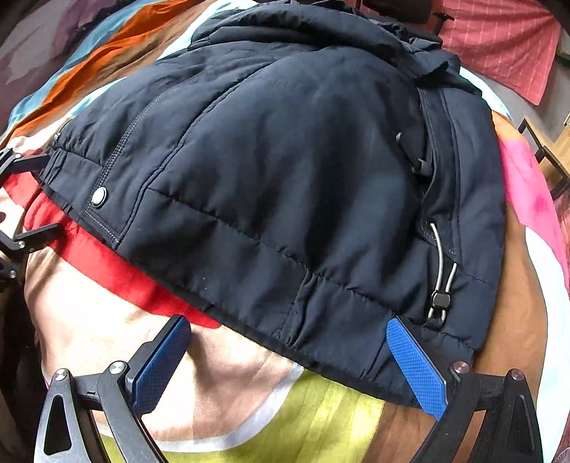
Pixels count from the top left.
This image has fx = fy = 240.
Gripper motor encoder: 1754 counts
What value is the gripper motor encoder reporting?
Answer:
The gripper motor encoder reads 1754 counts.
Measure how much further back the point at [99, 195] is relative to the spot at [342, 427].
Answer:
0.021 meters.
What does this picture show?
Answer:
A dark navy garment lies spread on a colourful patterned cloth, with black gripper fingers with blue pads at the lower edge and more black gripper parts at the left.
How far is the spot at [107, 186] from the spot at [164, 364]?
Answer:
0.112 meters.
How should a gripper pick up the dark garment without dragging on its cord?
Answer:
Pinch a fold of fabric, away from the cord.
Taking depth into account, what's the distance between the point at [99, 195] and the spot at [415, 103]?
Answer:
0.245 meters.
